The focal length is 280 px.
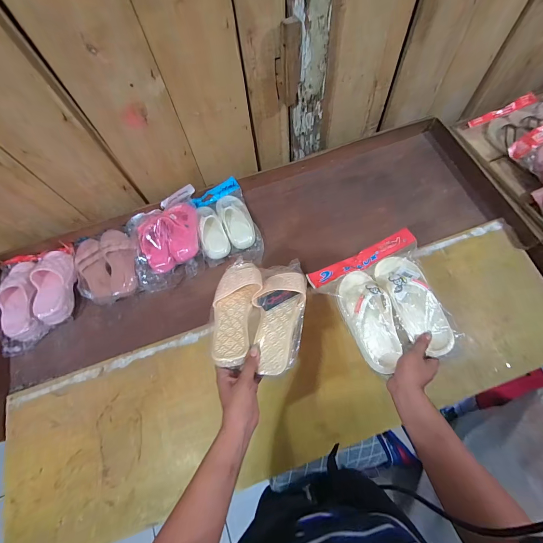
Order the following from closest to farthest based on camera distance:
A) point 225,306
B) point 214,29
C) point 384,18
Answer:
1. point 225,306
2. point 214,29
3. point 384,18

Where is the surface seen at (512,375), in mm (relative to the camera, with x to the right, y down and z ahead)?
(595, 258, 690)

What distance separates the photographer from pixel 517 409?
70.0 centimetres

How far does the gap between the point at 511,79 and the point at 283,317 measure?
4.303 feet

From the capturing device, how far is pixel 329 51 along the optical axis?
2.359 feet

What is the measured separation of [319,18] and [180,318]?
2.707ft

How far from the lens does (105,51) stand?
0.58 meters

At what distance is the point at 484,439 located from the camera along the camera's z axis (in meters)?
0.72

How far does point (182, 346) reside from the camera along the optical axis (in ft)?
2.46

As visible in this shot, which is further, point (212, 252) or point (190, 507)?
point (212, 252)

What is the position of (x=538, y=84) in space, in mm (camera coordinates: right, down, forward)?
(1092, -765, 1144)

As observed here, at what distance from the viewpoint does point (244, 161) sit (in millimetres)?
958

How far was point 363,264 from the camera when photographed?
2.040ft

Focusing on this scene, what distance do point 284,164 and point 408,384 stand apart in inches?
31.40

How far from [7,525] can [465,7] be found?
1.68m

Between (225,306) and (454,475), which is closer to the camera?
(454,475)

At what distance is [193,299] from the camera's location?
2.756ft

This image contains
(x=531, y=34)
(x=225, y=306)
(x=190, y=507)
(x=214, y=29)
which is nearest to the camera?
(x=190, y=507)

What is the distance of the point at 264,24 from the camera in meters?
0.63

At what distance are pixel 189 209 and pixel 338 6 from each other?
0.62 metres

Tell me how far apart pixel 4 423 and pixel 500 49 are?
71.35 inches

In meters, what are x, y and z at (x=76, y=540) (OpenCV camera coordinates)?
(-0.420, 0.580, 0.603)

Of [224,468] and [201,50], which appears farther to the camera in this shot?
[201,50]
